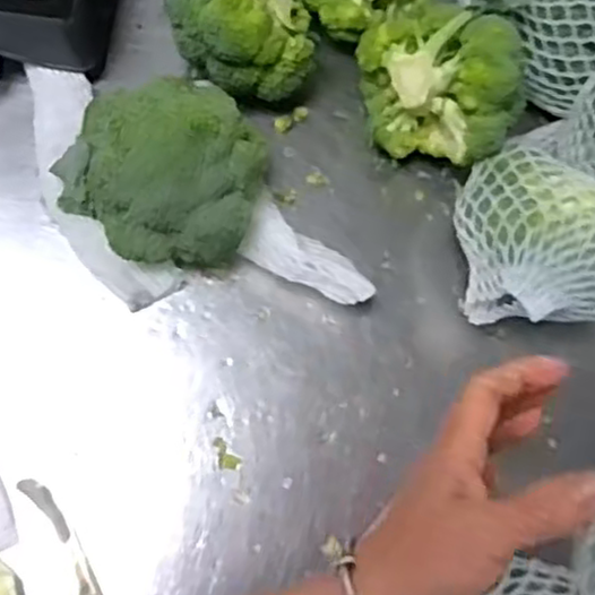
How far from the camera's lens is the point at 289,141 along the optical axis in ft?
2.08

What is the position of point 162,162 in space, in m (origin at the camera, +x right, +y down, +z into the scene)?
(-0.089, -0.089, 0.510)

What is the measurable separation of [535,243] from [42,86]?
0.38 meters

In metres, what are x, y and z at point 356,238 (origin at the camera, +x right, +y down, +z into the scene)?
(0.044, -0.049, 0.624)

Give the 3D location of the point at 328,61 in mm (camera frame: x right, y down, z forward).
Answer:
(26, -200, 657)

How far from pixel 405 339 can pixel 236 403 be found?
0.434 feet

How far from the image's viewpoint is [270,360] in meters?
0.60

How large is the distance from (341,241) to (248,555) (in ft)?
0.75

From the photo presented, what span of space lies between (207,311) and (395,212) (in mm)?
168

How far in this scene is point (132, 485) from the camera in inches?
22.38

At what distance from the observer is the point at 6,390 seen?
567mm

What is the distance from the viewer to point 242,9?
0.53m

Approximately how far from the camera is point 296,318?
605 millimetres

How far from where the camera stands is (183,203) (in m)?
0.53

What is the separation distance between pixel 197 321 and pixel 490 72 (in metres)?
0.27

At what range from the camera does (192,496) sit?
56.9 centimetres

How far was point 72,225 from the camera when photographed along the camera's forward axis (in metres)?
0.59

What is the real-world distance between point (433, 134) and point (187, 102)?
7.71 inches
